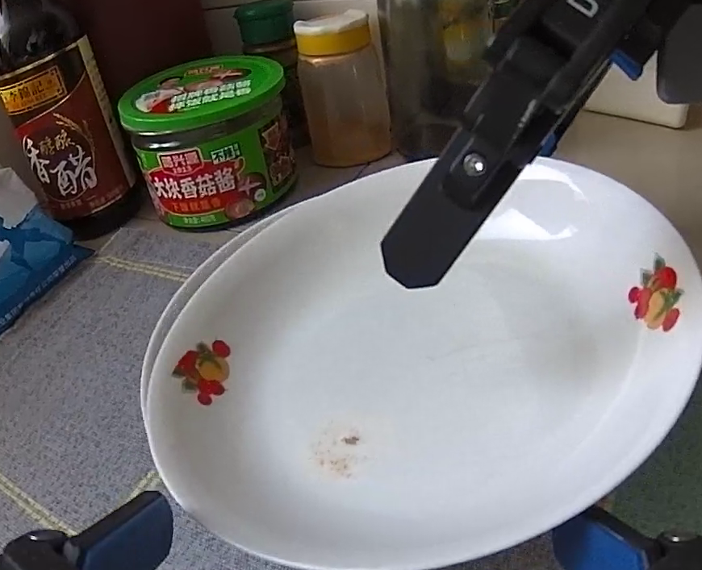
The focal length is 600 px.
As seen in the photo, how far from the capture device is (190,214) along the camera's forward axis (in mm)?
346

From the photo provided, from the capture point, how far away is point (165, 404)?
17.5 cm

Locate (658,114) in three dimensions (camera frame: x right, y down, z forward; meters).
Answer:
(0.222, -0.130, 0.387)

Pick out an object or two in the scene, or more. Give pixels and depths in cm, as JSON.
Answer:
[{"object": "top plate", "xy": [450, 395], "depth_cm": 18.0}, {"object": "single green-lidded jar", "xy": [208, 145], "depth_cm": 32.0}]

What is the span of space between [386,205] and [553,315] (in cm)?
8.2

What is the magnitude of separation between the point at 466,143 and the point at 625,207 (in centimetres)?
8.1

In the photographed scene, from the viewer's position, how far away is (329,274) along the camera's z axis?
224 millimetres

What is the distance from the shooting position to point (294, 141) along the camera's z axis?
41.3 cm

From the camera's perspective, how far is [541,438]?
6.13 inches

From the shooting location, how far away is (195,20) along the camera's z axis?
1.342ft

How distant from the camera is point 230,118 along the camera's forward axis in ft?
1.039

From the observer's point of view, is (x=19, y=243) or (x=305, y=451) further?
(x=19, y=243)

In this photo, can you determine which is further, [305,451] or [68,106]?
[68,106]

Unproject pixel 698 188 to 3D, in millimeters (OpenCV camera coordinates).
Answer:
(213, -66, 325)

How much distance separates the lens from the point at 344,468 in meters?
0.167

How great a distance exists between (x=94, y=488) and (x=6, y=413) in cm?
8.1

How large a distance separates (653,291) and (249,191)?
0.798 feet

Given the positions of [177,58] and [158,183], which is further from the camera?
[177,58]
